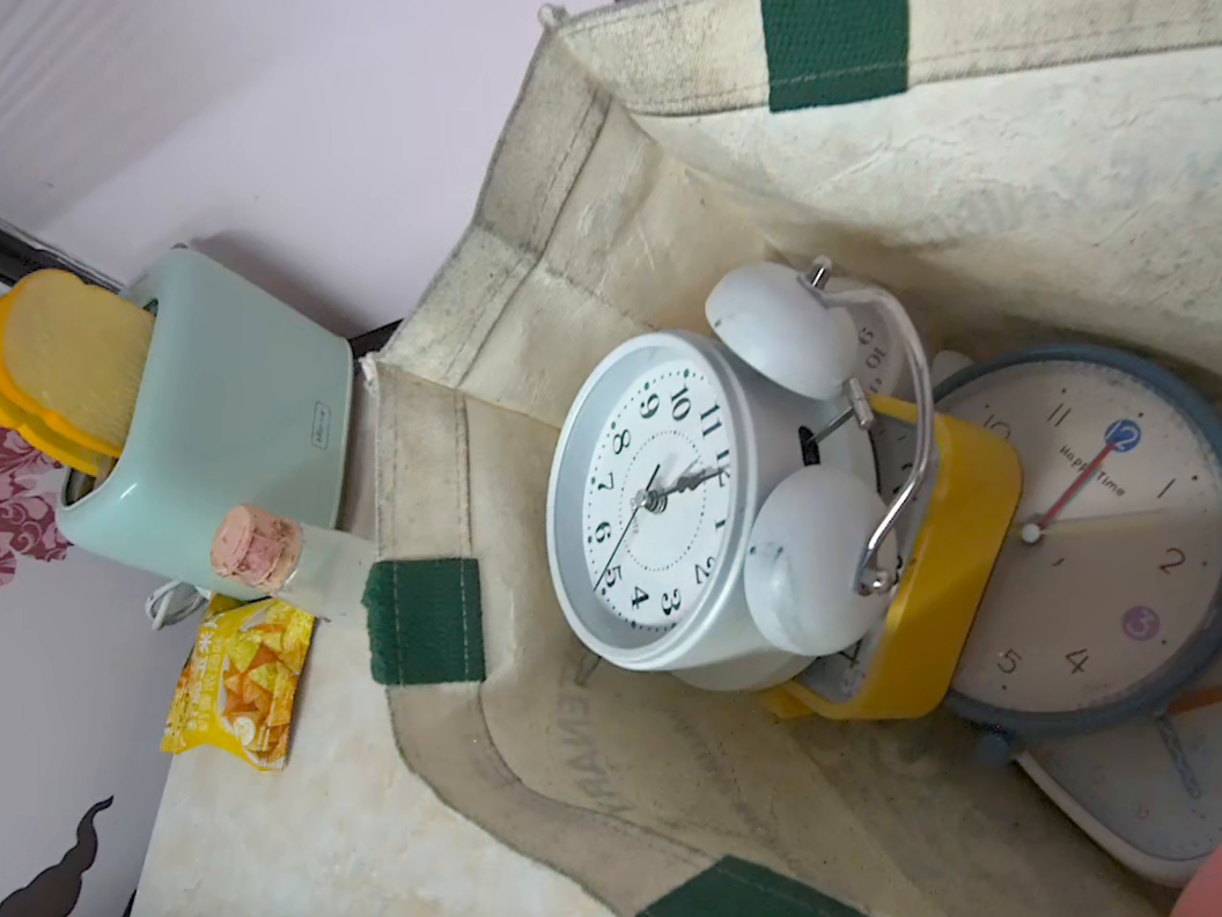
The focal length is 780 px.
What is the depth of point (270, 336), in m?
0.62
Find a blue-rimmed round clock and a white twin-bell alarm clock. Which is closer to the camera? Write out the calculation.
Blue-rimmed round clock: pixel (1117, 595), depth ≈ 25.2 cm
White twin-bell alarm clock: pixel (723, 528), depth ≈ 21.9 cm
Compare the depths: 21.9 < 25.2
Answer: white twin-bell alarm clock
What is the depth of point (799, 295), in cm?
22.5
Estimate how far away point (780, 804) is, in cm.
22.5
